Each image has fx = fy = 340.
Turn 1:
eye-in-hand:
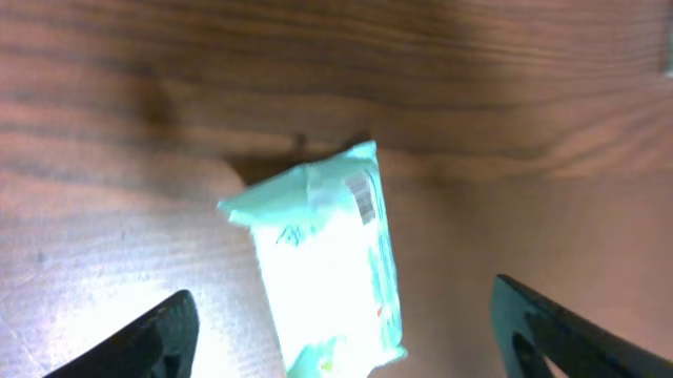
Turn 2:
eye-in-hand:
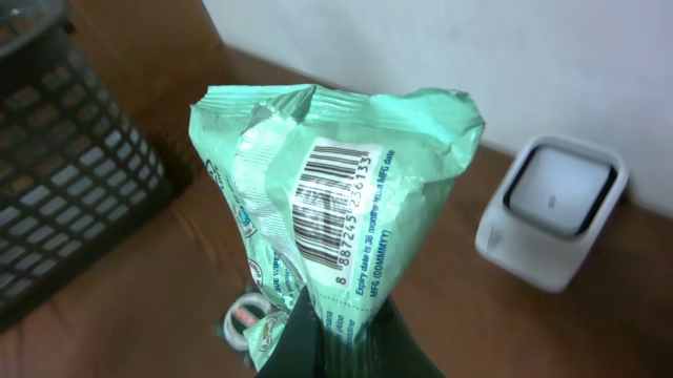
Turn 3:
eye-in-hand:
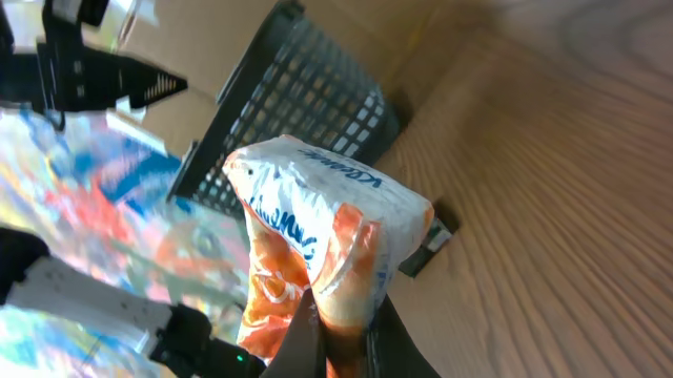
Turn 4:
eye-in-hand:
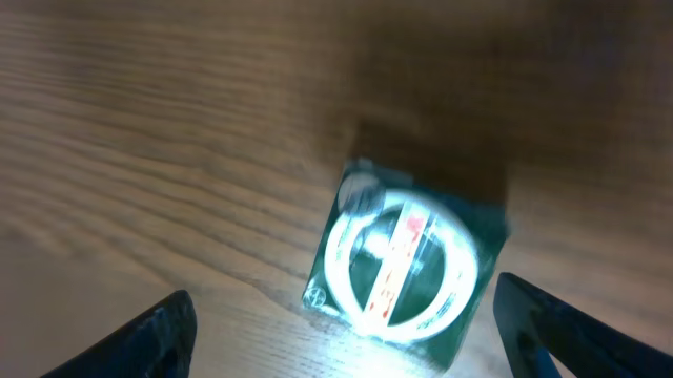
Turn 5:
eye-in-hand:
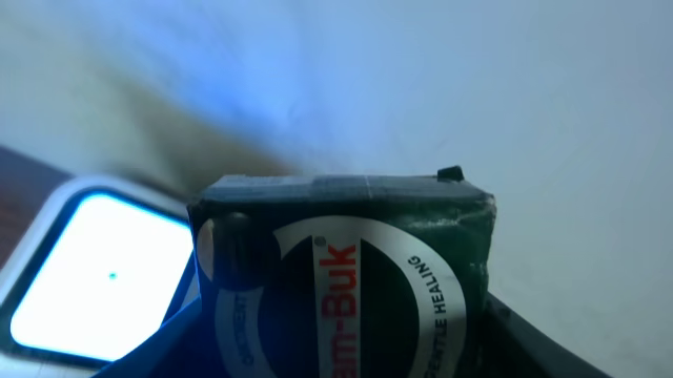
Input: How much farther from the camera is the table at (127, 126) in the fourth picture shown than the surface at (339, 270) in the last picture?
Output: 124 mm
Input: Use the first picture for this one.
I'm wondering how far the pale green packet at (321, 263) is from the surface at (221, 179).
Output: 61 mm
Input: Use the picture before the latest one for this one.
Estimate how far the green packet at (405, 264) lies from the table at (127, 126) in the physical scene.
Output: 169 mm
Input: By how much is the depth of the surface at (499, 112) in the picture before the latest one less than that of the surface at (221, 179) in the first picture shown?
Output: 25 mm
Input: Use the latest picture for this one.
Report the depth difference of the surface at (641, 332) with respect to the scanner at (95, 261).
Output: 253 mm
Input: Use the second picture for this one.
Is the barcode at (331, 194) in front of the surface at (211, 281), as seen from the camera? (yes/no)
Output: Yes
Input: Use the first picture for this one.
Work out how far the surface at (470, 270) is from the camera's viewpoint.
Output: 236 mm
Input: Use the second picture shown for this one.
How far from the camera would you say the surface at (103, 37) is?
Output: 680 mm
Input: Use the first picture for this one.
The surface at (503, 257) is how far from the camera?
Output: 248 mm
